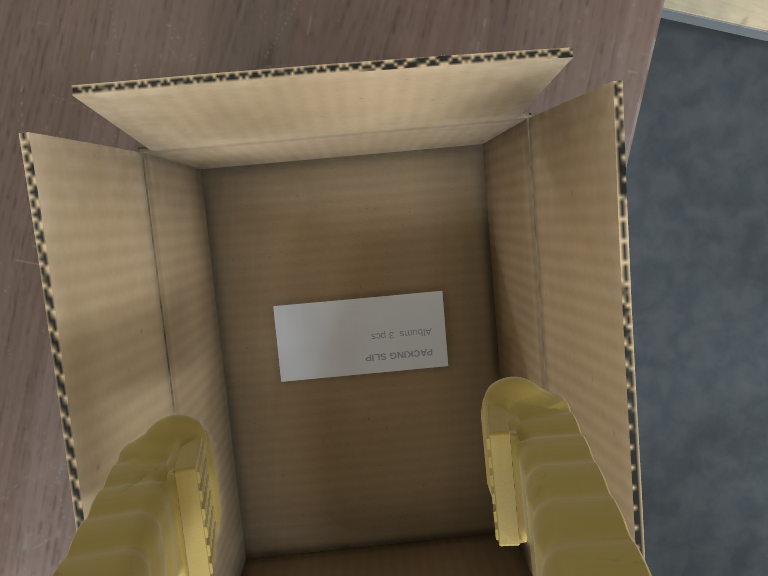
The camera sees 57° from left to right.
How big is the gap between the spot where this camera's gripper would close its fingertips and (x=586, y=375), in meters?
0.12

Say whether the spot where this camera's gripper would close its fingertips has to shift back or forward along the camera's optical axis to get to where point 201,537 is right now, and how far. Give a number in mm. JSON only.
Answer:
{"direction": "back", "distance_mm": 36}

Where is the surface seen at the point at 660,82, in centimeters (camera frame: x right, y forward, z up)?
(49.5, 127.2, 36.8)

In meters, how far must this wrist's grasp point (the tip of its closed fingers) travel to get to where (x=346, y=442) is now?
0.25

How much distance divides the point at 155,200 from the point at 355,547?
273 millimetres

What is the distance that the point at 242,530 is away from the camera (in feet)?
1.56

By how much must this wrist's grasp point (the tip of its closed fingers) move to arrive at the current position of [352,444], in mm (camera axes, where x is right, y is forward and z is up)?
(-10, 246, -49)

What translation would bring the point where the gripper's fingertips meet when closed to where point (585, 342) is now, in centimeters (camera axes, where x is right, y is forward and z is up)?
(9.3, 6.2, 3.3)

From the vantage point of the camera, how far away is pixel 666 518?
53.40 inches

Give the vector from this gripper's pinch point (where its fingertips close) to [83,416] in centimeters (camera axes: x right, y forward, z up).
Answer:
(-9.8, 3.1, 0.9)

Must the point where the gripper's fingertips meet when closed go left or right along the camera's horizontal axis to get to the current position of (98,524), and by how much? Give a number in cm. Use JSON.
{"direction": "left", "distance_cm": 5.4}

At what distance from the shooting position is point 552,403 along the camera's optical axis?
0.21m

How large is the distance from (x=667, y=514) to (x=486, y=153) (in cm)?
115.1

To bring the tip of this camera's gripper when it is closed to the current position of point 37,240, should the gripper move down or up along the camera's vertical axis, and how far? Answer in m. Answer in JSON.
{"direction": "up", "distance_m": 0.072}

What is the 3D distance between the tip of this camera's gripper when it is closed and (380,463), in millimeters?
256

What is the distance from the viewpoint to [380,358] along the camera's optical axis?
46.5 centimetres

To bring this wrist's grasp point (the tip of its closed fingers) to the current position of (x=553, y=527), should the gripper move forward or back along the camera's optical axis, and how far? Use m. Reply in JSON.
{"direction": "back", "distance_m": 0.088}

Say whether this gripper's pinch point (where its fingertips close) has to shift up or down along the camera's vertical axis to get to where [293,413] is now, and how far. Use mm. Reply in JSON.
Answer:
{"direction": "down", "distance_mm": 27}

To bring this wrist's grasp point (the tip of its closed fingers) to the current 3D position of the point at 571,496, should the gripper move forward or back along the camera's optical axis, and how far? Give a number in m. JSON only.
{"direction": "back", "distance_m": 0.075}

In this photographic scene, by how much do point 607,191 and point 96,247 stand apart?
0.20 meters
